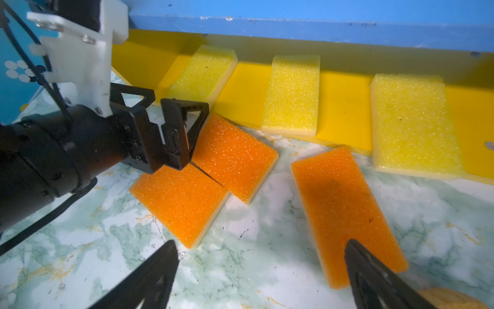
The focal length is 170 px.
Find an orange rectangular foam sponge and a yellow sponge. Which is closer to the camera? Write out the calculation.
Orange rectangular foam sponge: at (343, 214), depth ≈ 17.3 cm
Yellow sponge: at (199, 84), depth ≈ 26.4 cm
Compare the depths: 17.3 < 26.4
Closer: orange rectangular foam sponge
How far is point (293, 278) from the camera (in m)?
0.17
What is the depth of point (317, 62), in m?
0.24
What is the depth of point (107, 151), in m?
0.16
